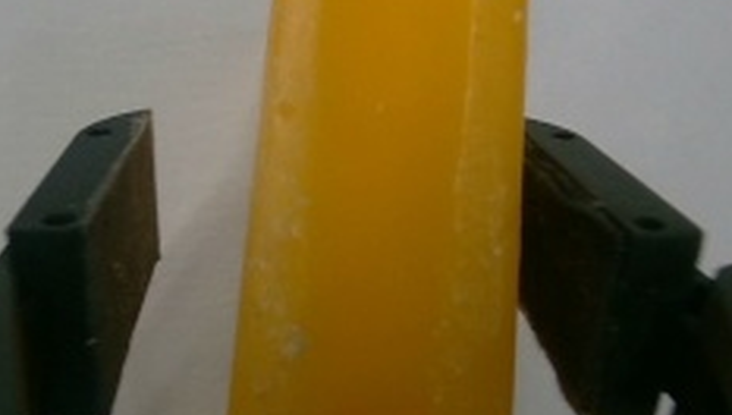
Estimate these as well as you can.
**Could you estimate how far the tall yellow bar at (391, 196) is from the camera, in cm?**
Around 7.5 cm.

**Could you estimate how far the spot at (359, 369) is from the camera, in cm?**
Around 7.1 cm.

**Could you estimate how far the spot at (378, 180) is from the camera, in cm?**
Around 7.5 cm.

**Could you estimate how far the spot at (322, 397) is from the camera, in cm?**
Around 7.0 cm.

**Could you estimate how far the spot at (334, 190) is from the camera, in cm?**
Around 7.3 cm.

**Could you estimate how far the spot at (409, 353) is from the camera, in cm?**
Around 7.2 cm.

